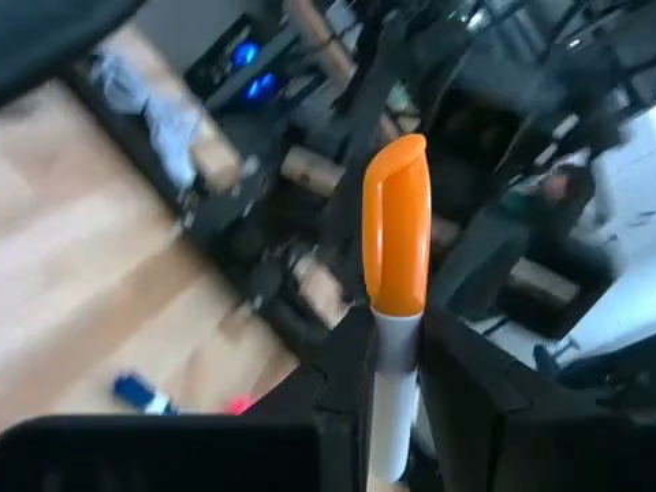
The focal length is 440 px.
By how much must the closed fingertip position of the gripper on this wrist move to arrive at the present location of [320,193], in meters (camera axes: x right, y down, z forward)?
(-0.022, -0.050, 0.146)

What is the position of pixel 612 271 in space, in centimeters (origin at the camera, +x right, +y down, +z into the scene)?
(13.7, 1.2, 20.3)

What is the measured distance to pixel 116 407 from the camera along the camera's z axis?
1.040 ft

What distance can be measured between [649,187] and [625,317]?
1110 mm

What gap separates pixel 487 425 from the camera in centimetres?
6.2

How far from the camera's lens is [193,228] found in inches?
17.77

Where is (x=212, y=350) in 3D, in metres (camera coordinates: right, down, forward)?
(-0.105, 0.096, 0.412)

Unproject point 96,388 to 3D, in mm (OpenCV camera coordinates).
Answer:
(-159, 99, 313)

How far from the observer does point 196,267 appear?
453mm

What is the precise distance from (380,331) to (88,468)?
0.221 ft

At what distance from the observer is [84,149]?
0.424m

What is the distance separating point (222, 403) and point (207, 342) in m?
0.057

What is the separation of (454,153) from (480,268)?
0.063 meters

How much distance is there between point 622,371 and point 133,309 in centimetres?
288.1

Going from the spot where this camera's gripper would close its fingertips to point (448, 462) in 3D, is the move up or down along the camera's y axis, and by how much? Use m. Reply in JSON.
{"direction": "down", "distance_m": 0.020}

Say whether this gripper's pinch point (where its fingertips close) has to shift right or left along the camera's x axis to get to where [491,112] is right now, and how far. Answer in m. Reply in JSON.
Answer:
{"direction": "right", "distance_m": 0.063}

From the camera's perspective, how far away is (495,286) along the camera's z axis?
0.213 meters

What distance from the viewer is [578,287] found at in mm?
213

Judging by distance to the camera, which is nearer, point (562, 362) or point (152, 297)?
point (152, 297)

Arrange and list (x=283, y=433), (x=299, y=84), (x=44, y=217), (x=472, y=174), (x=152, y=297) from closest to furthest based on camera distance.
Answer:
(x=283, y=433)
(x=472, y=174)
(x=44, y=217)
(x=152, y=297)
(x=299, y=84)

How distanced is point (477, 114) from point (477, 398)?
0.181 m

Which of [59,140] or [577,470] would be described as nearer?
[577,470]

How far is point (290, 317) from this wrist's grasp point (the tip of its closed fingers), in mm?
392

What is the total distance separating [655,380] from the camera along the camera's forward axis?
220.6 centimetres

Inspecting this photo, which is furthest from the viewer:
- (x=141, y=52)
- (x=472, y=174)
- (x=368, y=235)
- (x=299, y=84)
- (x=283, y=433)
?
(x=299, y=84)

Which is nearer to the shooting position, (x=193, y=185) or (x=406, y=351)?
(x=406, y=351)

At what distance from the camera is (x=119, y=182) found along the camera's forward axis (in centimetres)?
43.6
